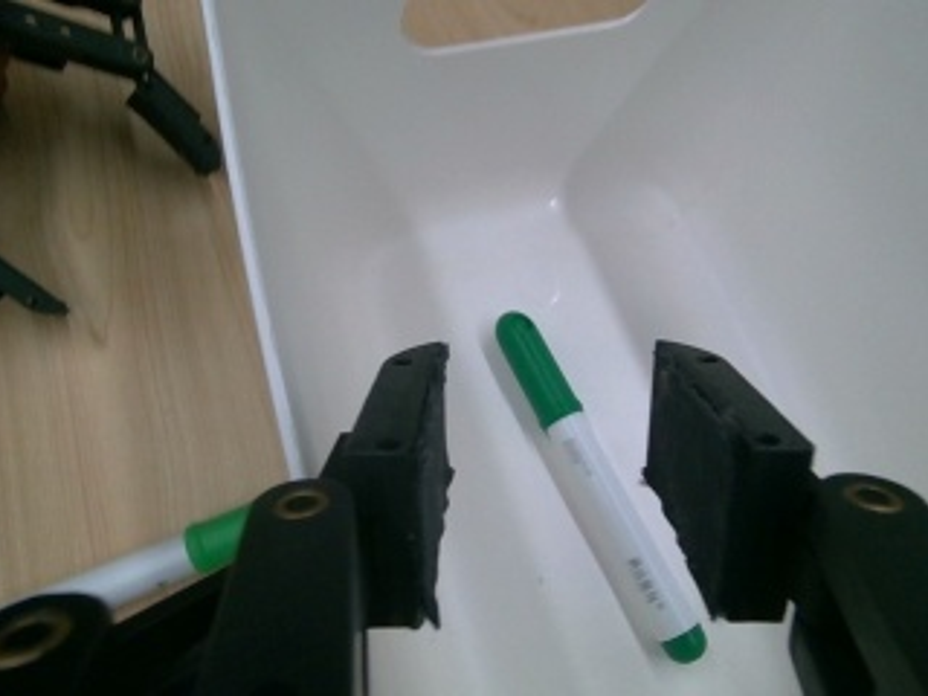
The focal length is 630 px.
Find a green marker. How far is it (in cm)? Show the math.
Pixel: (590, 479)
Opposite edges: (500, 321), (686, 662)
Size in the image = √((686 − 500)² + (662 − 321)²) = 388 px
True size ≈ 13.7 cm
Depth = focal length × true size / size in the image = 630 × 13.7 / 388 = 22.2 cm
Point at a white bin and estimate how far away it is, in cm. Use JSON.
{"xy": [900, 262], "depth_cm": 19.1}
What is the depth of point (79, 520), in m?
0.217
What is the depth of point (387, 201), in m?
0.246
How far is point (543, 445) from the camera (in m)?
0.237
